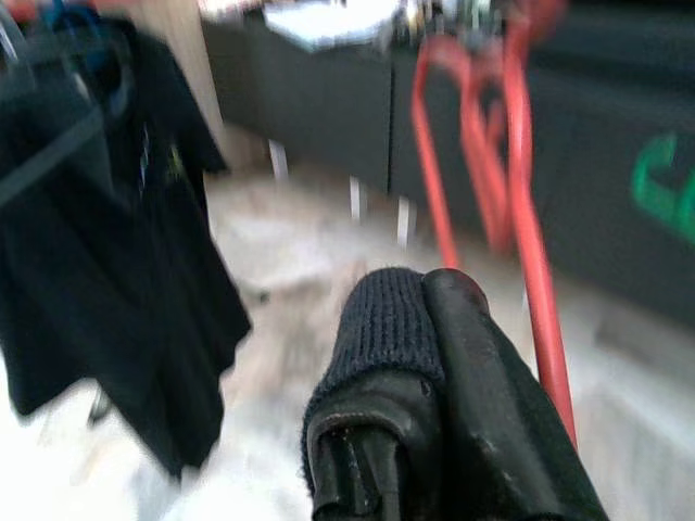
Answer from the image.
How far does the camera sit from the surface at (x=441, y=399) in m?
Approximately 0.063m.

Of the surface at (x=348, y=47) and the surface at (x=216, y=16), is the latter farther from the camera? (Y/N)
Y

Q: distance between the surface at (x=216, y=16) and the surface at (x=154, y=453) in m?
roughly 1.185m

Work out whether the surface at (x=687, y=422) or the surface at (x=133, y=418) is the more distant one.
The surface at (x=687, y=422) is further away.

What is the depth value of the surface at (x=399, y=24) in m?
About 0.933m from the camera.

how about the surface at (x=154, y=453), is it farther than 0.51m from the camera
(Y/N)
Y

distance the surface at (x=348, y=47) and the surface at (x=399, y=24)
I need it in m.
I'd say 0.127m.

